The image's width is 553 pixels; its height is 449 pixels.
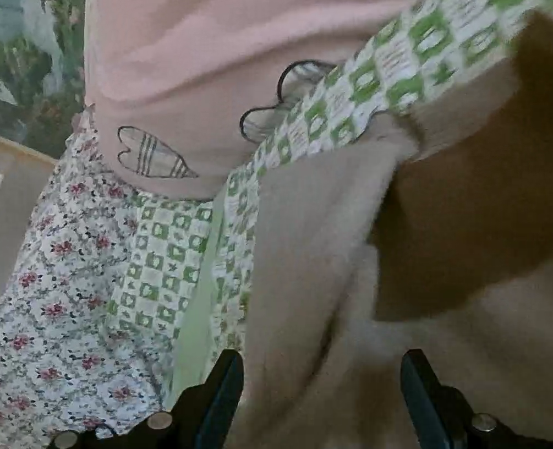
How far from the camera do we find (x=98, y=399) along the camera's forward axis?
0.641 meters

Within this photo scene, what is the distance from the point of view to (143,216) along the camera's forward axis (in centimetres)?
80.3

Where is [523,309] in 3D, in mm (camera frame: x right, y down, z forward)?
(100, 32, 109)

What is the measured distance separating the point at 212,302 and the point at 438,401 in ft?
1.761

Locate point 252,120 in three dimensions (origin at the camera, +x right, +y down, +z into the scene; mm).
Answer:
(-37, -151, 481)

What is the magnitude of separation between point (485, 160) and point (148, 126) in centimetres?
53.4

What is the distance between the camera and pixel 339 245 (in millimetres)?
189

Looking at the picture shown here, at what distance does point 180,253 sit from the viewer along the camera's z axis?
0.763 m

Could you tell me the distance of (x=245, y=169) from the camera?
1.935 ft

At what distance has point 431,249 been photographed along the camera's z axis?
0.158 metres

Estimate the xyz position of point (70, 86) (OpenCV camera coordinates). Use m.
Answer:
(-0.634, -0.438, 0.842)

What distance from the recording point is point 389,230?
0.184m

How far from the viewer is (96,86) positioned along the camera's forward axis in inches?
20.14

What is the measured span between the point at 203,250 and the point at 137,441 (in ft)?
2.339

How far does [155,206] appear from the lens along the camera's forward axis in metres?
0.799

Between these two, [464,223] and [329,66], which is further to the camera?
[329,66]

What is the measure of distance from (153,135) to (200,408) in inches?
22.54

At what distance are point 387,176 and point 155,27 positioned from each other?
347mm

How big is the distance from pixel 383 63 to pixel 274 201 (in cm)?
16.8

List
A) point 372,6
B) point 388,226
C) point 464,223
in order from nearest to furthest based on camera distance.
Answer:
point 464,223 < point 388,226 < point 372,6

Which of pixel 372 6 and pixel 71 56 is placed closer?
pixel 372 6

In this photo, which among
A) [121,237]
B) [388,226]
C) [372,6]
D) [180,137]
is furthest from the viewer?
[121,237]

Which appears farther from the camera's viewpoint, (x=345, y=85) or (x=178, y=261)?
(x=178, y=261)
